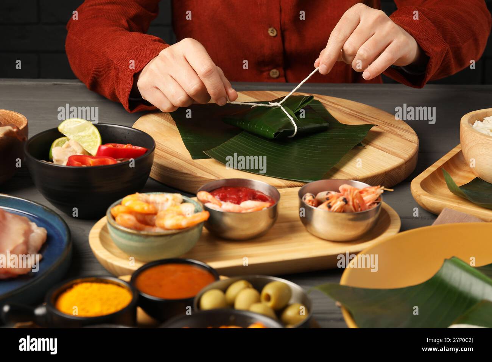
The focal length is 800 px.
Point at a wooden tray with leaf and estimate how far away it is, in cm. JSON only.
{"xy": [354, 162], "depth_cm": 101.2}
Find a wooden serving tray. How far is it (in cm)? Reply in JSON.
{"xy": [258, 251], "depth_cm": 81.5}
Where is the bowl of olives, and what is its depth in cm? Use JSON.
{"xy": [259, 299], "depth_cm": 69.3}
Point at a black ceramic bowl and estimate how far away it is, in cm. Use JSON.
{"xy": [90, 179], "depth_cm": 85.0}
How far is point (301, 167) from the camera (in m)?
0.988
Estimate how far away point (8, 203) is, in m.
0.865
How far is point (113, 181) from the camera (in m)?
0.863
